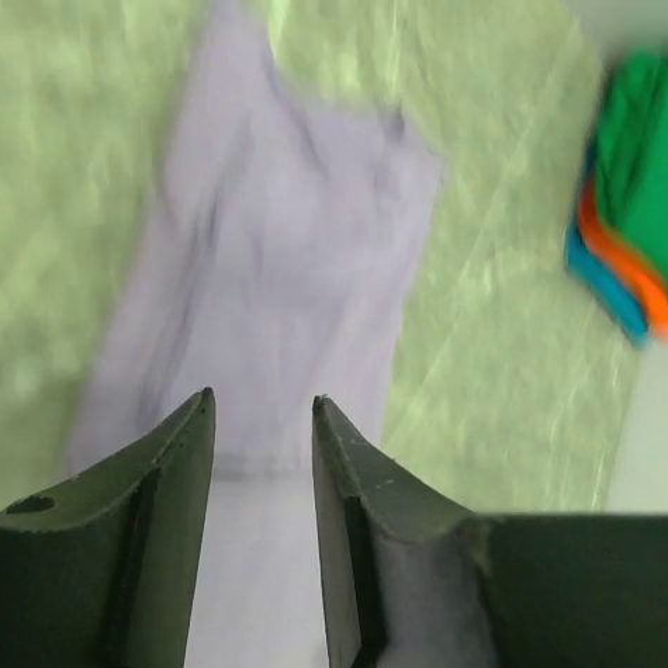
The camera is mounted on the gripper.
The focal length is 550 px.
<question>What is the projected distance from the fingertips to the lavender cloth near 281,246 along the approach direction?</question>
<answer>Approximately 0.190 m.</answer>
